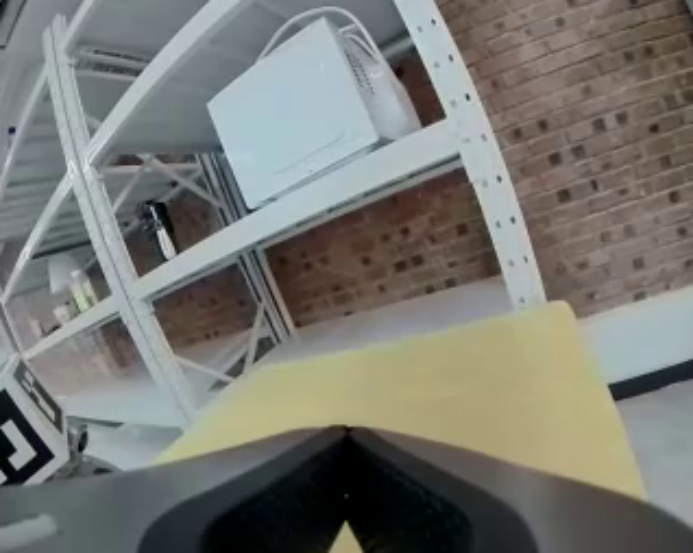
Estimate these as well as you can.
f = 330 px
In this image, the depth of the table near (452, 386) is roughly 36.0 centimetres.
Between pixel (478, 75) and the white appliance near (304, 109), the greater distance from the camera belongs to pixel (478, 75).
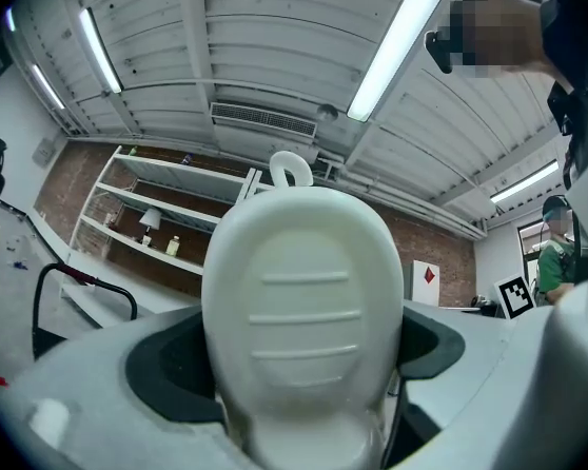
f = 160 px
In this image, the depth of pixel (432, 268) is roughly 146.1 centimetres.
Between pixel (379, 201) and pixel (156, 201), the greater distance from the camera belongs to pixel (379, 201).
